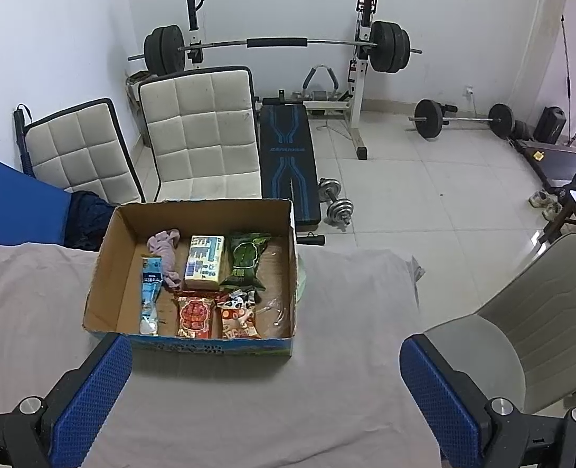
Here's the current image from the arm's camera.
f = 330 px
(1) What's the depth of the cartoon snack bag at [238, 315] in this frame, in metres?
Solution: 0.503 metres.
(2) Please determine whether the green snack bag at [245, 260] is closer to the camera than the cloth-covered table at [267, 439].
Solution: No.
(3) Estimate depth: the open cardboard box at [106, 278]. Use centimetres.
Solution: 50.8 centimetres.
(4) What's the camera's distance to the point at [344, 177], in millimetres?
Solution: 1810 millimetres.
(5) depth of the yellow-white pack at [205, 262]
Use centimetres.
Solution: 55.5 centimetres.
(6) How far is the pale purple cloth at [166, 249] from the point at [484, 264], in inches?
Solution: 60.6 inches.
